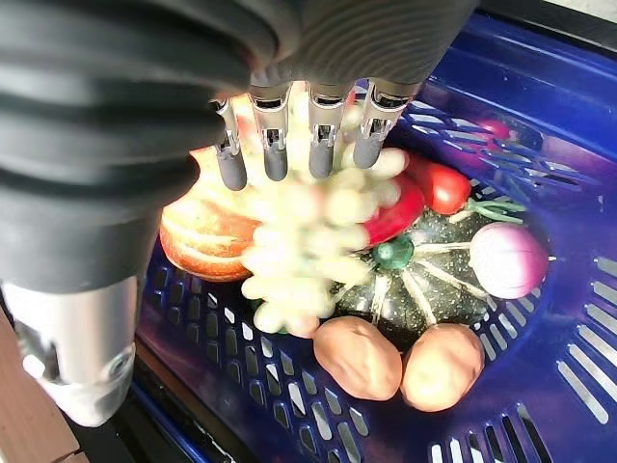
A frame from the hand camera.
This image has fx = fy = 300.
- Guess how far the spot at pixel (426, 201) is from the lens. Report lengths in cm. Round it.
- 29 centimeters.
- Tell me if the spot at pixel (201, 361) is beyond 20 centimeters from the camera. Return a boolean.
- True
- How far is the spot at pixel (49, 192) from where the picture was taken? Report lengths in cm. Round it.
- 7 centimeters.
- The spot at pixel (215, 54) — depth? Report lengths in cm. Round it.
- 7 centimeters.
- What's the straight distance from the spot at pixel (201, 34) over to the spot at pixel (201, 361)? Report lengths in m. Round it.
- 0.26 meters.
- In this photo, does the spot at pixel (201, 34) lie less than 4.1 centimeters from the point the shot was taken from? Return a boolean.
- False
